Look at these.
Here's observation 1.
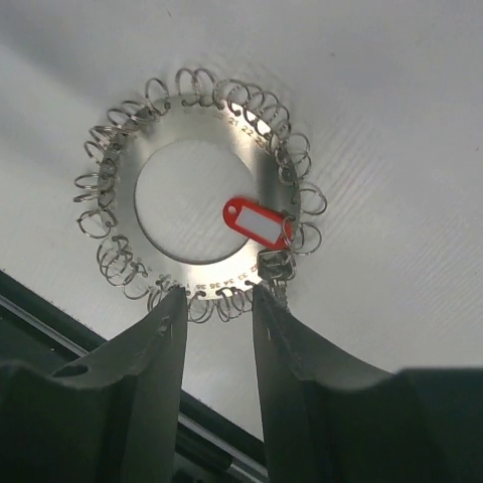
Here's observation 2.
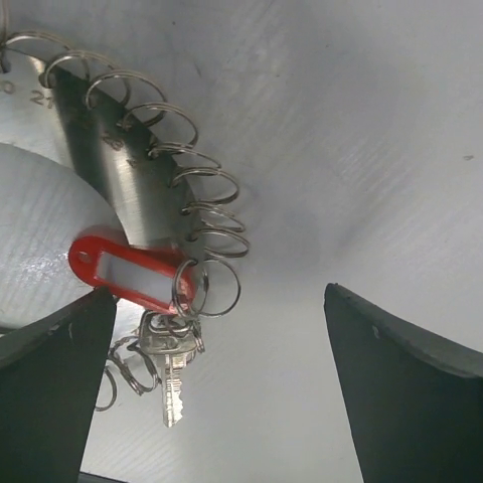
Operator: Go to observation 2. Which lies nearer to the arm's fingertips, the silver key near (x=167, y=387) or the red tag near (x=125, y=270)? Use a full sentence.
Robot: Looking at the silver key near (x=167, y=387) and the red tag near (x=125, y=270), the one closer to the robot's fingers is the red tag.
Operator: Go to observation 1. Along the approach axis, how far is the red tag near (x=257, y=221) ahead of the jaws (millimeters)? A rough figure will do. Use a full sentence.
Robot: Counting only the direction the gripper points, the red tag near (x=257, y=221) is ahead of the jaw tips by 97 millimetres.
